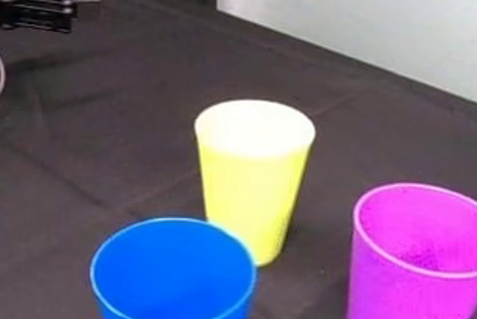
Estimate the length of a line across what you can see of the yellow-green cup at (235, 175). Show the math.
Real size ≈ 5.7 cm
Opposite edges: (198, 165), (299, 193)
Size in the image = sqrt((299 - 198)^2 + (193 - 165)^2) = 105 px
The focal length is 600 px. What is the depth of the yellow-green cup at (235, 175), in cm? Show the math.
Depth = focal length * real size / size in the image = 600 * 5.7 / 105 = 32.6 cm
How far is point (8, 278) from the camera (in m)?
0.346
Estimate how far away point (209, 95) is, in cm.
54.6
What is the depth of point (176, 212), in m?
0.399
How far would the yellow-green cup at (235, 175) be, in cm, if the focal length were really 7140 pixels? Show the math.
Depth = focal length * real size / size in the image = 7140 * 5.7 / 105 = 387.6 cm
